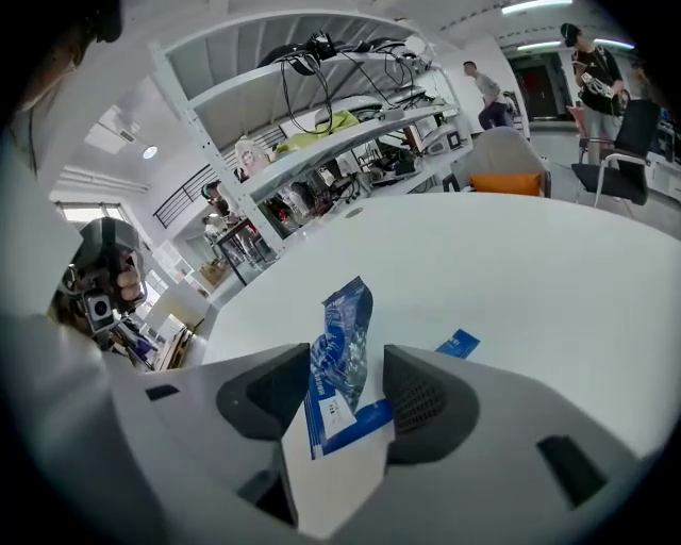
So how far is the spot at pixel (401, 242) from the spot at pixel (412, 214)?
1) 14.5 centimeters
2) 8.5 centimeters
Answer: 2)
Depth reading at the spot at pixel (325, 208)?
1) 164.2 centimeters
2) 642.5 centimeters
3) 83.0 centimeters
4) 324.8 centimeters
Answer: 3)
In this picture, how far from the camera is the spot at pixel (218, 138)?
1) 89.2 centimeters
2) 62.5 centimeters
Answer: 2)
